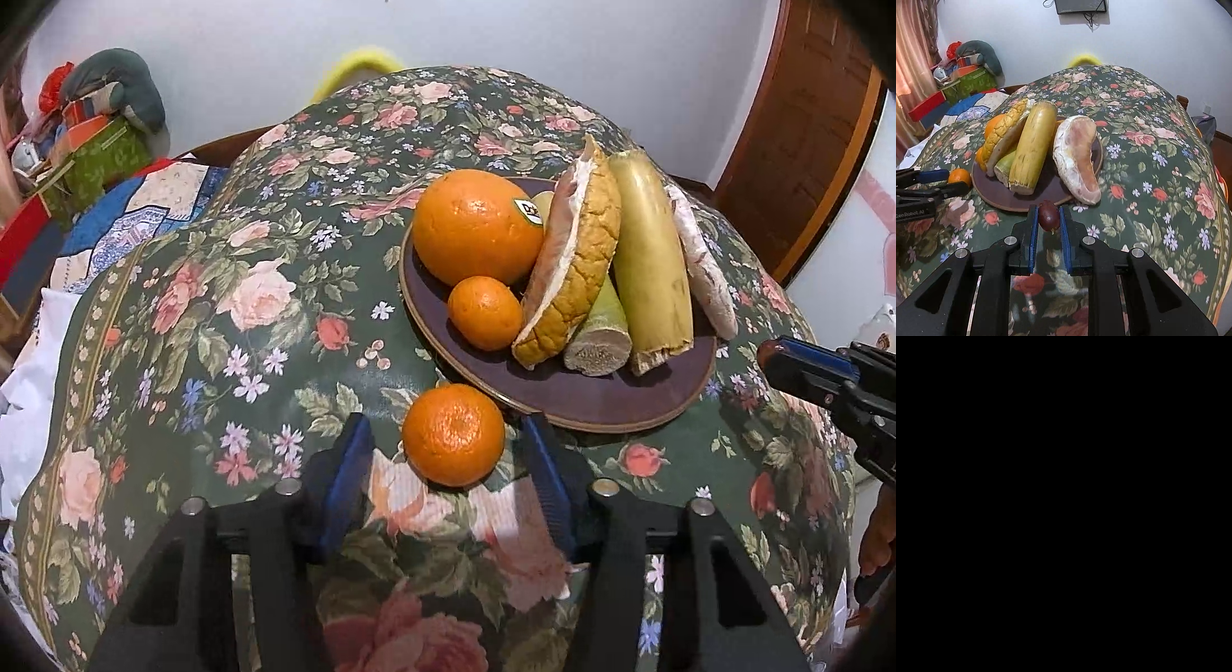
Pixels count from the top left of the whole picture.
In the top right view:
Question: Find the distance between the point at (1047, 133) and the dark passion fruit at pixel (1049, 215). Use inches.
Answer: Best guess: 3.9 inches.

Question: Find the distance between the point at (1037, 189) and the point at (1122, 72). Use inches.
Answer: Best guess: 22.1 inches.

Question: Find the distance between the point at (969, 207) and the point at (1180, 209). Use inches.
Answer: Best guess: 10.9 inches.

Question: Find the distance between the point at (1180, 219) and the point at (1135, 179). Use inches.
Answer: Best guess: 3.2 inches.

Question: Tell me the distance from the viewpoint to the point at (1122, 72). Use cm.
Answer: Approximately 50.0 centimetres.

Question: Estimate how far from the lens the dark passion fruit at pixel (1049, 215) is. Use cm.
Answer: Depth: 10.8 centimetres.

